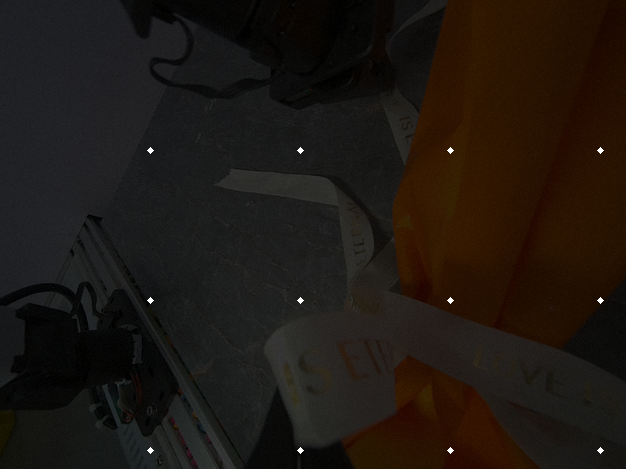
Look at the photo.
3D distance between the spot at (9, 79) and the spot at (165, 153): 234 millimeters
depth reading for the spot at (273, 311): 271 millimeters
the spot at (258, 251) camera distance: 295 millimeters
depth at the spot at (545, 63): 82 millimeters
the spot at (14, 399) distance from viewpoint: 227 millimeters
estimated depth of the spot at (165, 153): 427 millimeters
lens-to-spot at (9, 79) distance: 363 millimeters
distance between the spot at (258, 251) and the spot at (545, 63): 260 millimeters
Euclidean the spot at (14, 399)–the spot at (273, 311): 242 millimeters
